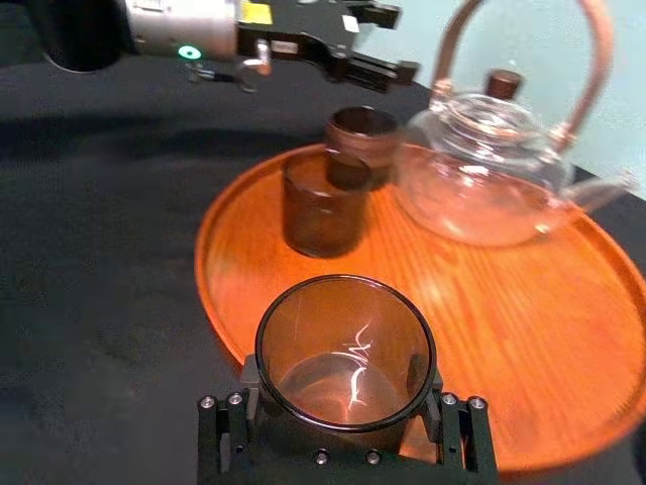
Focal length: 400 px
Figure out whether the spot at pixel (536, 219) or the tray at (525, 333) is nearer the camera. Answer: the tray at (525, 333)
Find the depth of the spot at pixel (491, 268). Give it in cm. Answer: 31.4 cm
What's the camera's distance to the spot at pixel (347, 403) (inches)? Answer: 7.3 in
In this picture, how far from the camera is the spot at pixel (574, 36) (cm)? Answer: 45.1 cm
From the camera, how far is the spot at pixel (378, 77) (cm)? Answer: 32.6 cm
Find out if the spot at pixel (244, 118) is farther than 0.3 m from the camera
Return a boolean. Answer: true
